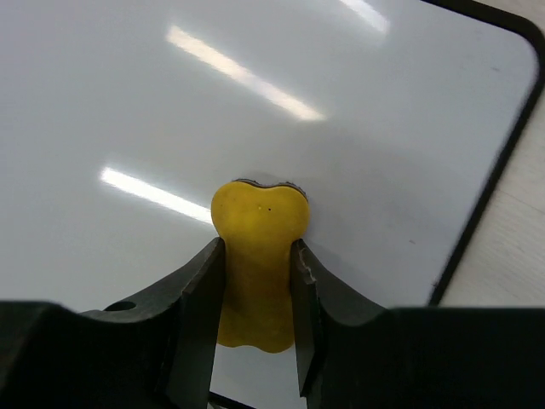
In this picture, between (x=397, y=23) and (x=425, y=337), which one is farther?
(x=397, y=23)

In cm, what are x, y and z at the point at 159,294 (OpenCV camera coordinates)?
(-2.9, 2.1, 8.4)

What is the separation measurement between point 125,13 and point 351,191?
0.441 feet

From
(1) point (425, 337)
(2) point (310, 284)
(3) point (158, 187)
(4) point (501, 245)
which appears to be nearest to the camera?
(1) point (425, 337)

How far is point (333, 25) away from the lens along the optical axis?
0.502ft

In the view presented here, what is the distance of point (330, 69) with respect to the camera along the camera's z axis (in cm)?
15.6

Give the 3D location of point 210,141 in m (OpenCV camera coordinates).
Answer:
(-0.029, -0.032, 0.157)

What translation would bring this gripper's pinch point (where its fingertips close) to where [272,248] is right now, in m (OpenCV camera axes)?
(0.006, -0.001, -0.015)

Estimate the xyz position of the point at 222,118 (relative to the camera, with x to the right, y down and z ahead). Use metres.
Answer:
(-0.023, -0.042, 0.156)

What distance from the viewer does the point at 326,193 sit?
0.171 m

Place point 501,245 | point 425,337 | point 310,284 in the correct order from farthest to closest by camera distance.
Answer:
1. point 501,245
2. point 310,284
3. point 425,337

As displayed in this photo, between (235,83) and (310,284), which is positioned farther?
(235,83)

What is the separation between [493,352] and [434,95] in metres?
0.146

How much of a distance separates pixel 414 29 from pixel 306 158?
0.077 metres

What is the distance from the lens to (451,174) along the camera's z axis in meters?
0.149

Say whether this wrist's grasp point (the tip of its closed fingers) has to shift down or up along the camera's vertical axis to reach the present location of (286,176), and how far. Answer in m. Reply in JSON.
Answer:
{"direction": "up", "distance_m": 0.033}

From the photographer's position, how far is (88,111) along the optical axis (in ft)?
0.517

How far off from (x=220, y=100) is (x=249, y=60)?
22mm

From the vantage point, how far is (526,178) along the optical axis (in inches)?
5.36

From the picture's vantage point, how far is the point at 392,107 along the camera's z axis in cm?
15.9

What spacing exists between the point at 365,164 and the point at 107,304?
152 mm

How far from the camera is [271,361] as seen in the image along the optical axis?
0.575ft

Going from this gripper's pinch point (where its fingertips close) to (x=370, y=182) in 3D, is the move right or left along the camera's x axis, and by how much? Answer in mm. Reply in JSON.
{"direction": "right", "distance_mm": 55}

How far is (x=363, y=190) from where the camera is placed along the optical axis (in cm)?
16.7

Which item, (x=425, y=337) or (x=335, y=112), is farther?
(x=335, y=112)

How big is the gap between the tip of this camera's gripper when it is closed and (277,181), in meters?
0.035
